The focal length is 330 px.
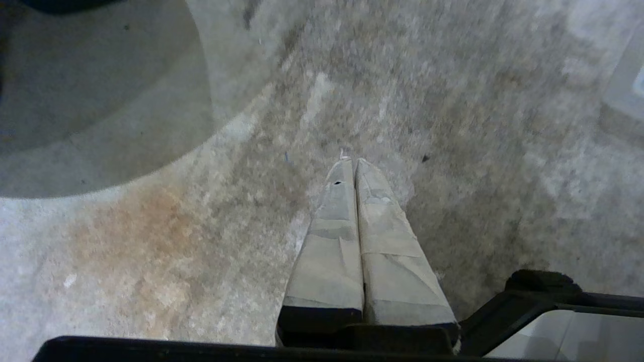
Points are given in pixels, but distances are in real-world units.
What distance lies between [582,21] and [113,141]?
2.881ft

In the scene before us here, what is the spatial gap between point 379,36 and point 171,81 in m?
0.39

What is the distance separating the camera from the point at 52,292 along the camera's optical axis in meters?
0.58

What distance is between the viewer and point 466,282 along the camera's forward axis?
564 millimetres

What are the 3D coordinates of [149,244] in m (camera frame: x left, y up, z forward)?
(0.311, -0.106, 0.578)

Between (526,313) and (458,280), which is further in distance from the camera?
(458,280)

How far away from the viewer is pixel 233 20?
1.951ft

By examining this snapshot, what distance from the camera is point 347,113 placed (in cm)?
58.2

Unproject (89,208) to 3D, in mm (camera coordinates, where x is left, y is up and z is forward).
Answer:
(424, -43, 584)

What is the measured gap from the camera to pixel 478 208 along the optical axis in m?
0.57

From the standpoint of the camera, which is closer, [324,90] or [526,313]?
[526,313]

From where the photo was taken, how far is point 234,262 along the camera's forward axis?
573 millimetres

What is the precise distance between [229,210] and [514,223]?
1.652ft

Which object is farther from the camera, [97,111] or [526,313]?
[97,111]

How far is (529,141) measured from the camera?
0.57 metres

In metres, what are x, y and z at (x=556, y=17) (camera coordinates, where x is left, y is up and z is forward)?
(-0.424, 0.303, 0.582)

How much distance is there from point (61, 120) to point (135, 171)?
0.17 metres

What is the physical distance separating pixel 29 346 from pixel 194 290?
0.31 metres

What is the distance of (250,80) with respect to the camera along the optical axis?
0.59 metres

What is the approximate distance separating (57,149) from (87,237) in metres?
0.17

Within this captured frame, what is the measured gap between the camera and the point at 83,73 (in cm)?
59.7
